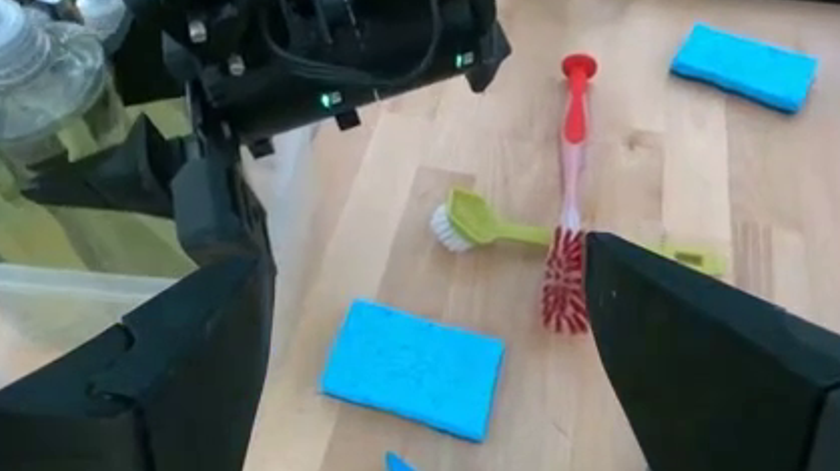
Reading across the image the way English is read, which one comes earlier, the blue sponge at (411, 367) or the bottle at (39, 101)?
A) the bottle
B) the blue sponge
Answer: A) the bottle
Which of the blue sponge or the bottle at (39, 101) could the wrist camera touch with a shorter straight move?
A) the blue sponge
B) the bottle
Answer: B) the bottle
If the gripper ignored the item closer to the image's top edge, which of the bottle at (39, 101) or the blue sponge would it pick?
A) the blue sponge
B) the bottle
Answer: A) the blue sponge
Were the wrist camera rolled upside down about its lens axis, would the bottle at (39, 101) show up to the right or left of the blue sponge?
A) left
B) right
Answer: B) right
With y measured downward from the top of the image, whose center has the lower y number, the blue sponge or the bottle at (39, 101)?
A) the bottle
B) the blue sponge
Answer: A) the bottle
